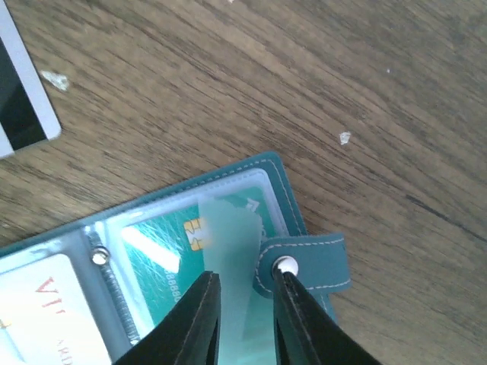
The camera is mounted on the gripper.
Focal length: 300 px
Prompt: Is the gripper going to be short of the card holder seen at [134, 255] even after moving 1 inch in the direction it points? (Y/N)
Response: N.

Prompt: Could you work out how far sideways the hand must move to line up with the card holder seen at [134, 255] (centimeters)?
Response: 4.1 centimeters left.

